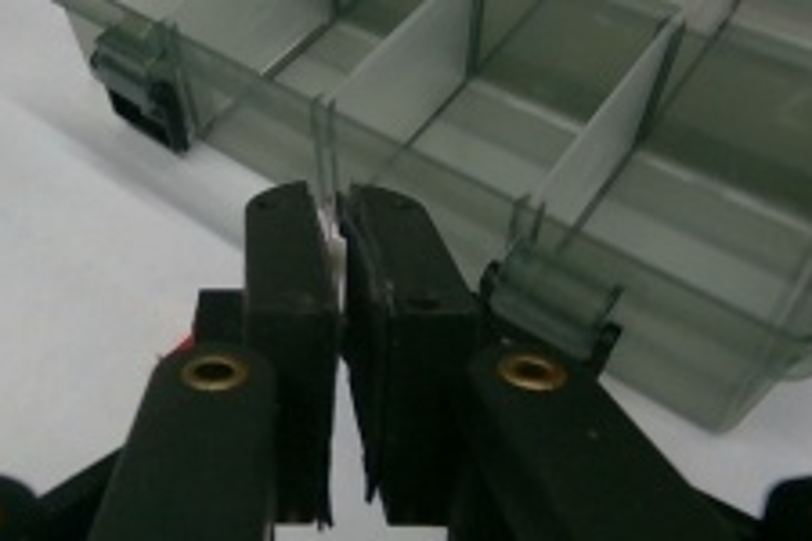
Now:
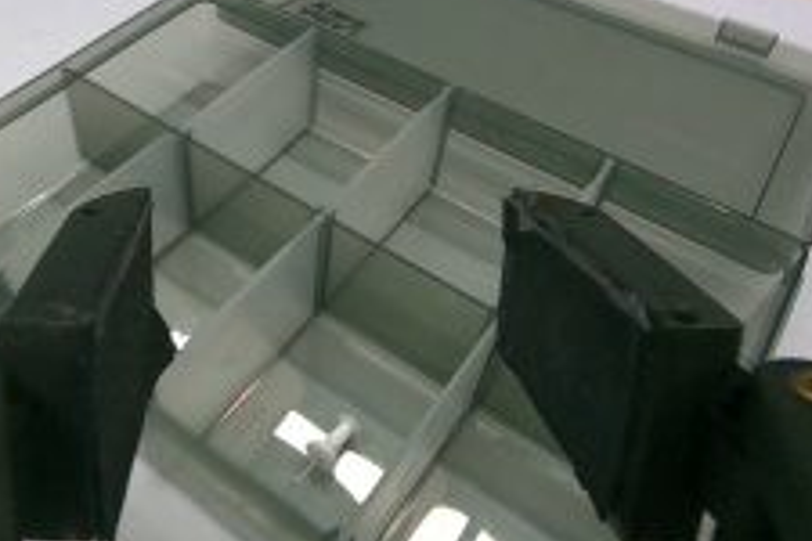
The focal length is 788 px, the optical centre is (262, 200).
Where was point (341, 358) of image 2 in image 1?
[497, 117]
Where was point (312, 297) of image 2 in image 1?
[463, 61]
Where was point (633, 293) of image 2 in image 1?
on the gripper
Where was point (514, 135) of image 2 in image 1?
out of view
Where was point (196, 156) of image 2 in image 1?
out of view
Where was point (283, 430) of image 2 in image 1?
hidden
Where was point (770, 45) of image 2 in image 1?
out of view
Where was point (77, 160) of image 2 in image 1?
out of view
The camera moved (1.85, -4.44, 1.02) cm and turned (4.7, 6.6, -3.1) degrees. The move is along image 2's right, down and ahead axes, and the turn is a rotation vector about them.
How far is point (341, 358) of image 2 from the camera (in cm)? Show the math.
In image 1: (497, 117)
Lens distortion: small
With the camera's turn undone = (497, 117) rotated by (-4.7, -6.6, 3.1) degrees = (402, 193)
Shift in y = 193 - 358 = -165 px
Pixels from centre = 193 - 200 = -7 px
Depth = (focal length × move down - pixels from centre × move ahead) / shift = (788 × (-4.44) - (-7) × 1.02) / (-165) = (-3498.72 - (-7.14)) / (-165) = -3491.58 / (-165) = 21.2 cm
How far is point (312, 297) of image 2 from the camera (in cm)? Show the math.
In image 1: (463, 61)
Lens distortion: small
With the camera's turn undone = (463, 61) rotated by (-4.7, -6.6, 3.1) degrees = (372, 137)
Shift in y = 137 - 297 = -160 px
Pixels from centre = 137 - 200 = -63 px
Depth = (focal length × move down - pixels from centre × move ahead) / shift = (788 × (-4.44) - (-63) × 1.02) / (-160) = (-3498.72 - (-64.26)) / (-160) = -3434.46 / (-160) = 21.5 cm
